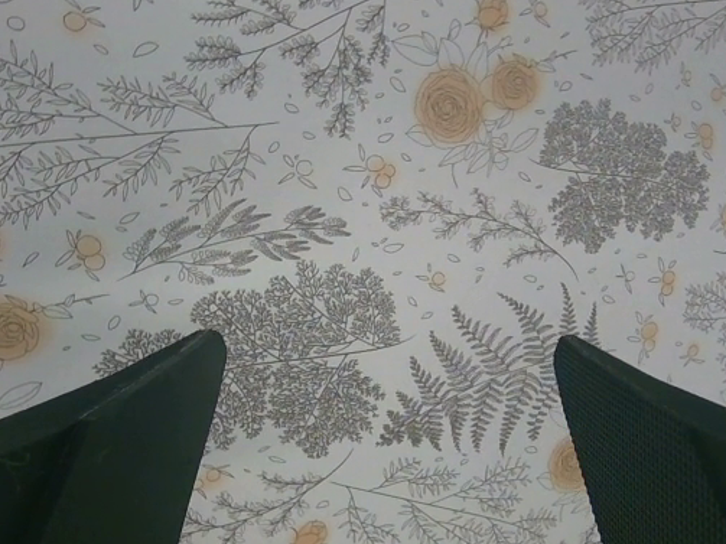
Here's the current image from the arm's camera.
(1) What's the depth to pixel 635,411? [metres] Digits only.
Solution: 0.097
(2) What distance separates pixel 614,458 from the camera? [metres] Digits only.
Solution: 0.107
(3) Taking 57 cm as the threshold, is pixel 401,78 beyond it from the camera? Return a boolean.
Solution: false
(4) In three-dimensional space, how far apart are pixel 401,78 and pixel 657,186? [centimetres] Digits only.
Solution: 17.8
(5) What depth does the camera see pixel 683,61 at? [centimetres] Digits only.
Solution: 33.6
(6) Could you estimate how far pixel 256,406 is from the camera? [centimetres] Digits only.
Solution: 29.5
